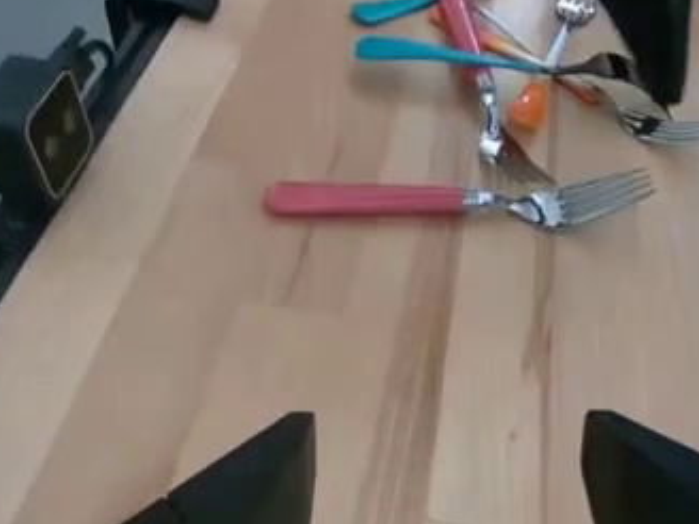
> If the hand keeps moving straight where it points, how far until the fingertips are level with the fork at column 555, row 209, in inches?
About 10.3 inches.
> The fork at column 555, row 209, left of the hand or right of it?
Right.
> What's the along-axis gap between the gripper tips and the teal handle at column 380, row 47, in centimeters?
Close to 32.7 centimeters.
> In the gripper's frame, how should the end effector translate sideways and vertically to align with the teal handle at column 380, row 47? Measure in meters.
Go 0.013 meters left and 0.061 meters up.
